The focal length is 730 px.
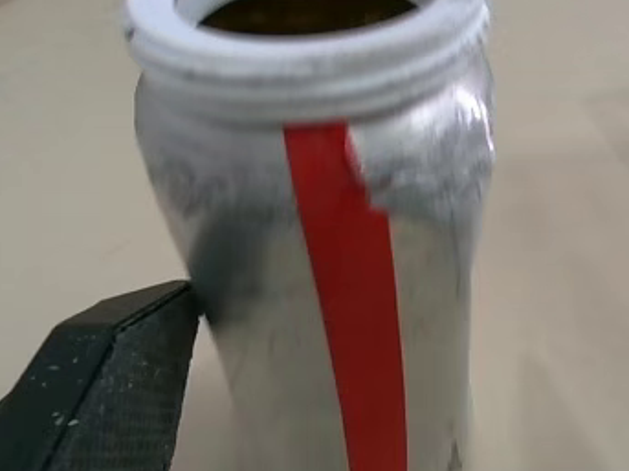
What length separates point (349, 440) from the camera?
114 mm

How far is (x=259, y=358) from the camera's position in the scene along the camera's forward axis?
106 millimetres

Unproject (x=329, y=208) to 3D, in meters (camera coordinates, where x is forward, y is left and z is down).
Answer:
(0.085, -0.002, -0.003)

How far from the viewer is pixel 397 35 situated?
0.081 metres

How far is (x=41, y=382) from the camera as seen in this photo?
7.1cm

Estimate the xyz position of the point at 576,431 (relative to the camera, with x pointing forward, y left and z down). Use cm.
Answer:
(15.3, -5.8, 4.3)

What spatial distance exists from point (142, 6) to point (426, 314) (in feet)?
0.178

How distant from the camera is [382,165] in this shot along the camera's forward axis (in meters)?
0.084

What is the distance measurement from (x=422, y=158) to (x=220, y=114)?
0.024 metres

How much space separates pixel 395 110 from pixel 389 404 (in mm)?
48

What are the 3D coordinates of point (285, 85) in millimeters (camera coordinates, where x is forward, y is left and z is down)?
(79, 3, -16)

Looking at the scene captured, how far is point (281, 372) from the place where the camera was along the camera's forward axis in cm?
10.6

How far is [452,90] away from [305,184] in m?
0.021

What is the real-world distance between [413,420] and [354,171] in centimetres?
5.0

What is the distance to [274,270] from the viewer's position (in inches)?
3.64

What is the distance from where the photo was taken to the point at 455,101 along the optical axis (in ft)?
0.283

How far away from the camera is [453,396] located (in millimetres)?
122

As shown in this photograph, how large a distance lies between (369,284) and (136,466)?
3.5 cm
